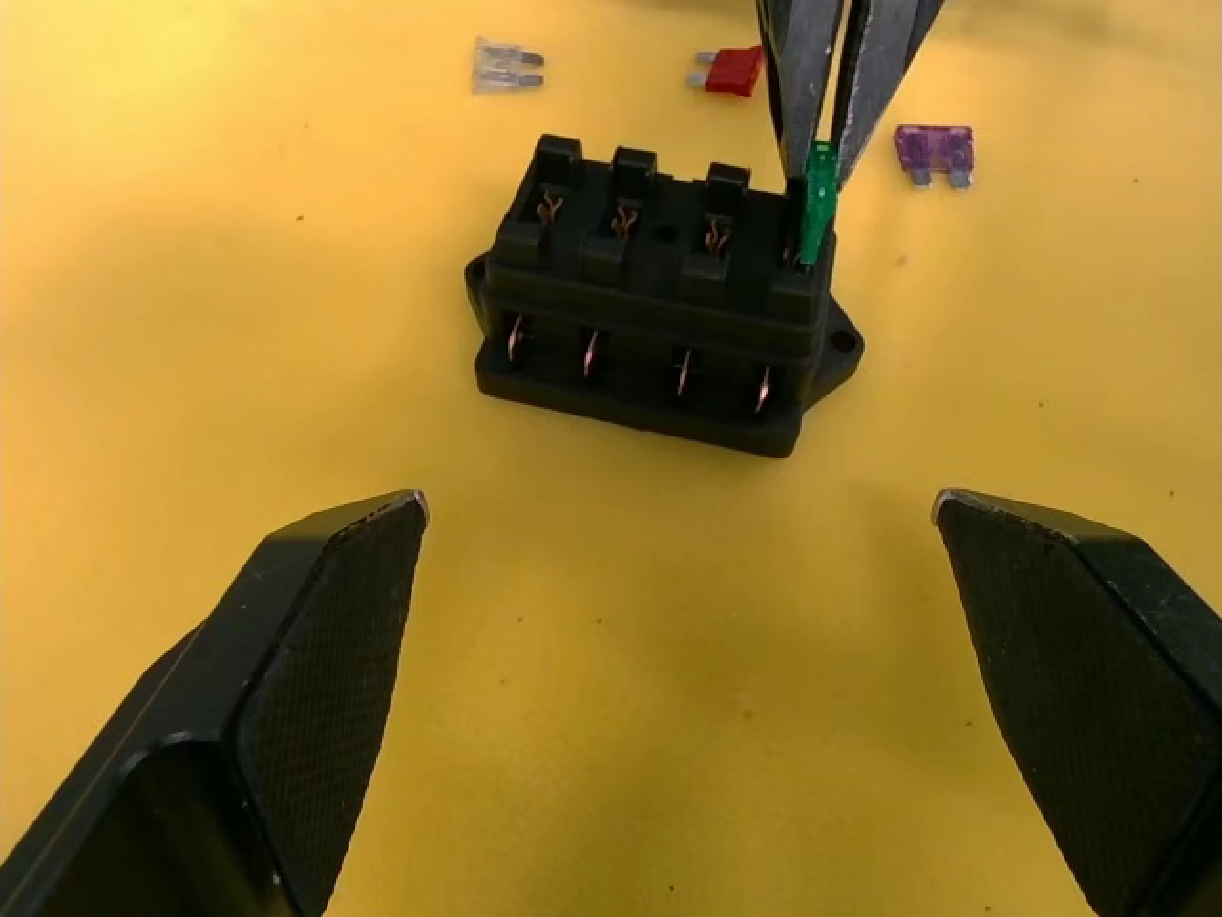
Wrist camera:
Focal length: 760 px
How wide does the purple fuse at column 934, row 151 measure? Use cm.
2.0 cm
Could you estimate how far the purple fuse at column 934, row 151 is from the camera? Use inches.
7.6 in
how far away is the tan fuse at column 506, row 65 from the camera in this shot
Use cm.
21.2 cm
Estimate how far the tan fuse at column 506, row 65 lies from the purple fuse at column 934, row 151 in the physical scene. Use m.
0.118 m
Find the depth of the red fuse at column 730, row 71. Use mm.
208 mm
